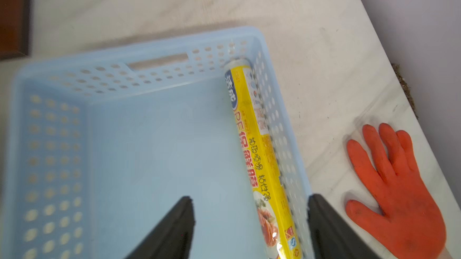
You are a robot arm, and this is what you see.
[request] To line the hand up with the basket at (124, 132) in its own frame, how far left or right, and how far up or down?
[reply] 173 millimetres to the left, then 51 millimetres down
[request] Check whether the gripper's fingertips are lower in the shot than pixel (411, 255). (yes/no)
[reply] no
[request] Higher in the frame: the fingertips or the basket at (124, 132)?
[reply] the basket at (124, 132)
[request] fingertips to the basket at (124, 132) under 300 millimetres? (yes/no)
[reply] yes
